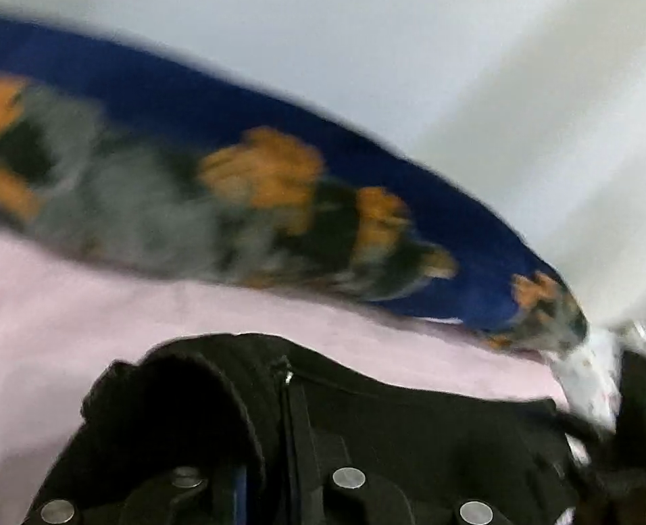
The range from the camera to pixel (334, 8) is 0.302 m.
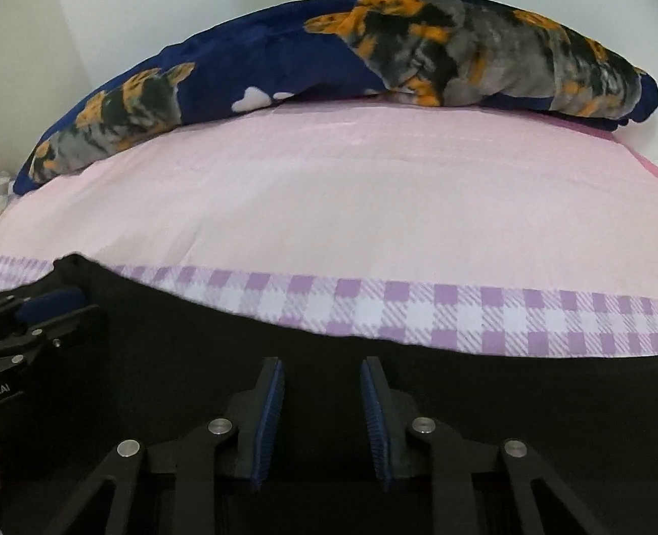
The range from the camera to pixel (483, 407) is 0.111 m.
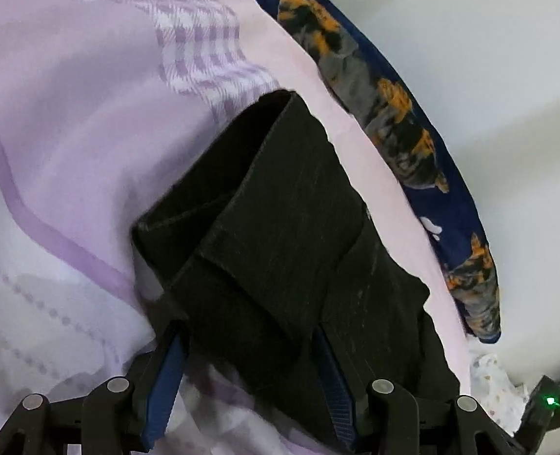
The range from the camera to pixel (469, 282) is 0.611 m.
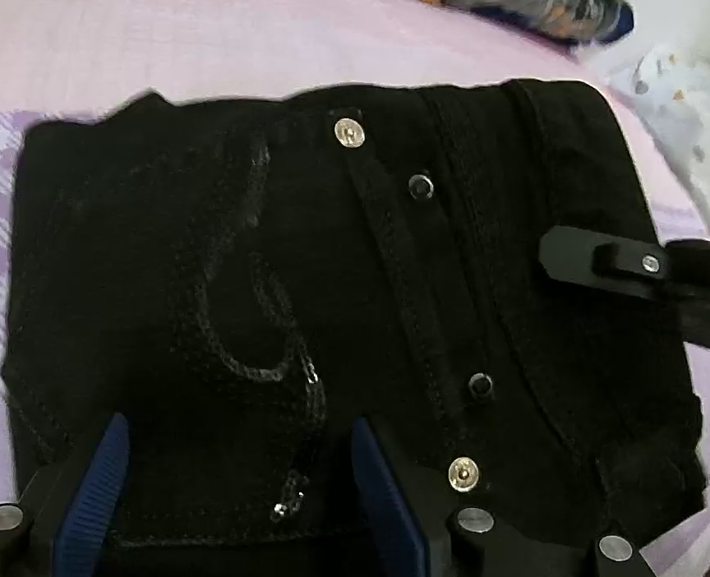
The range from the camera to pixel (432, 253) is 0.160 m.
